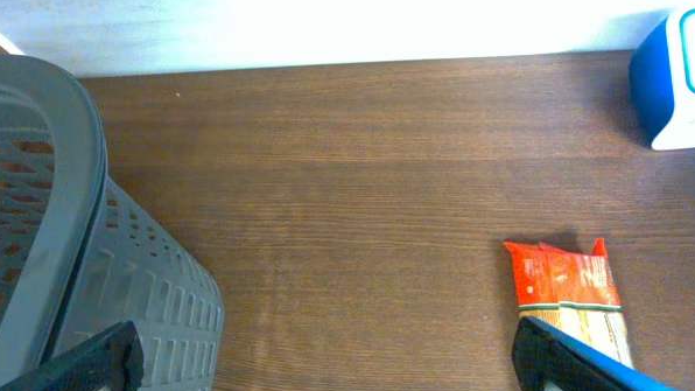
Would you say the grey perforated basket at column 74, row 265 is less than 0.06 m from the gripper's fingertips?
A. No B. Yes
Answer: A.
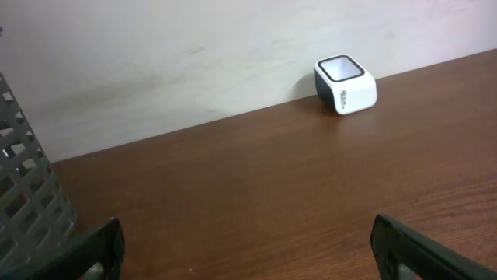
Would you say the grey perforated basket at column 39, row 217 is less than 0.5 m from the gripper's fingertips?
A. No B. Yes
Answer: B.
